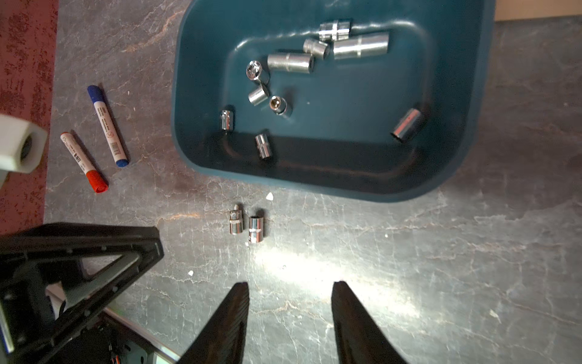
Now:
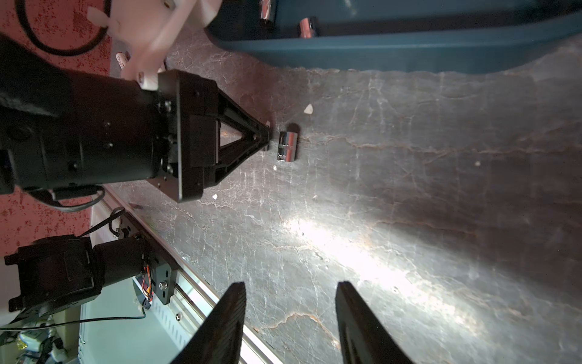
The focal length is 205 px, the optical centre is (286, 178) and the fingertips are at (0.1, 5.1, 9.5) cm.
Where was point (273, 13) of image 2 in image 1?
[232, 124]
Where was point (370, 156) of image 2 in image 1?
[320, 232]
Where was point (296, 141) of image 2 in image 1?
[262, 223]
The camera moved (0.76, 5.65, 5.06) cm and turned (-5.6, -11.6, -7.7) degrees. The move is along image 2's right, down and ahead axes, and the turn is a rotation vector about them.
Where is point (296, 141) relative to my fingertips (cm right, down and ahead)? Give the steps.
Match in image 1: (262, 223)
Lens distortion: small, but non-square pixels can throw off triangulation
Depth ≈ 19.5 cm
Right of the camera ≈ 0.9 cm
Down from the camera ≈ -3.3 cm
From the fingertips = (right, down, depth) − fingertips = (0.9, -3.3, 19.5) − (0.1, 5.1, 9.5) = (0.8, -8.4, 10.0) cm
Between the fingers? no
